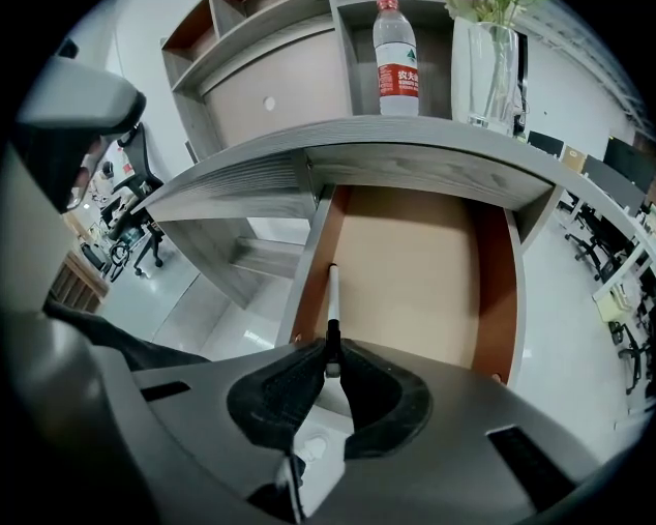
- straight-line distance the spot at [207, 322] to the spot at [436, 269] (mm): 1061
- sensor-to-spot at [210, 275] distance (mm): 622
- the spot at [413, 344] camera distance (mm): 132
